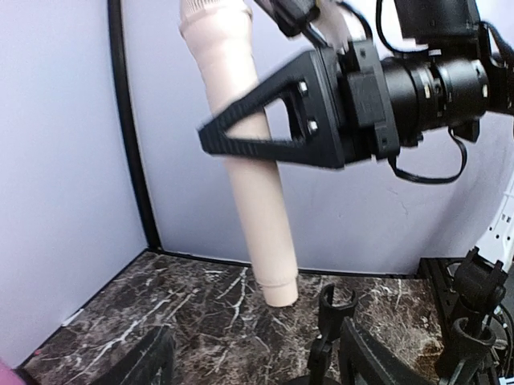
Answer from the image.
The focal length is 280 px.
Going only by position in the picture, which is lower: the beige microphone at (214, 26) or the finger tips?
The finger tips.
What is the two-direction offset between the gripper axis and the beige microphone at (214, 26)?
Left: 24 mm, up: 120 mm.
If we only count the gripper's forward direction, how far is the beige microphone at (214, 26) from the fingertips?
105 mm.
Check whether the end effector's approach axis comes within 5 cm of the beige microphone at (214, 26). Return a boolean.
False
